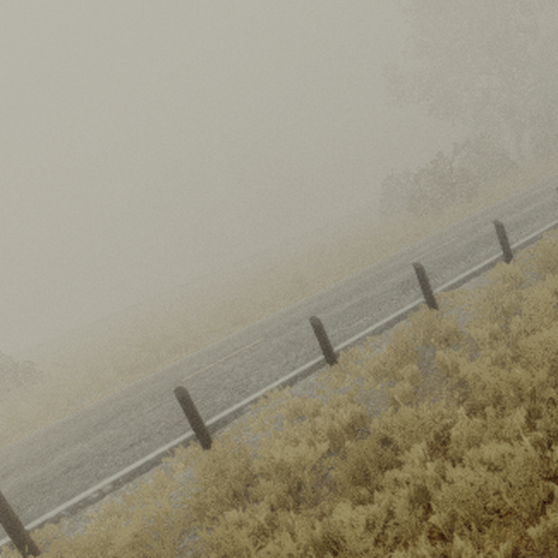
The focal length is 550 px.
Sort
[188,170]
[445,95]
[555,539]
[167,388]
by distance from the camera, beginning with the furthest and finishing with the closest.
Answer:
[188,170], [445,95], [167,388], [555,539]

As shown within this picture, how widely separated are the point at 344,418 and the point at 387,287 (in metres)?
7.64

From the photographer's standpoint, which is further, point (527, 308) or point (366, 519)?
point (527, 308)

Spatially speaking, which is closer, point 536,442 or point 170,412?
point 536,442

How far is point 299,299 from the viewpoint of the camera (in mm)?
19199

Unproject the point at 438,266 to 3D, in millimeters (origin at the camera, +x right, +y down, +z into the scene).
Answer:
(4147, -273, 13864)

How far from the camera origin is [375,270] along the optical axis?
17.6 metres

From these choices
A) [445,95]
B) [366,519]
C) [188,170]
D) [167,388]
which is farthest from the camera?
[188,170]

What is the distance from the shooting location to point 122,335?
31.1 meters

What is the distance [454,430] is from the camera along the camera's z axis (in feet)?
17.4

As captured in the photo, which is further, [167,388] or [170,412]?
[167,388]

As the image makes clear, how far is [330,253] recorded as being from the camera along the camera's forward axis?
29293 mm

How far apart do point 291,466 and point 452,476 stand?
6.17 feet

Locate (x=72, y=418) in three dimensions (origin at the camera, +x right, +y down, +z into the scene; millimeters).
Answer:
(-4960, 3523, 14172)

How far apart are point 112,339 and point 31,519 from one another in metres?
21.8

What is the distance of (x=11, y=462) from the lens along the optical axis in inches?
466

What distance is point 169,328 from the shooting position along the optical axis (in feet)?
82.9

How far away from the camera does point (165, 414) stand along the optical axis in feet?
34.7

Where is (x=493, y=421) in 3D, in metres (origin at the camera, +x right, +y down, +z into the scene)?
(2.11, 1.40, 5.00)

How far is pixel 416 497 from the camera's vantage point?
4836 mm

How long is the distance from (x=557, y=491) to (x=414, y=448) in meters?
1.54
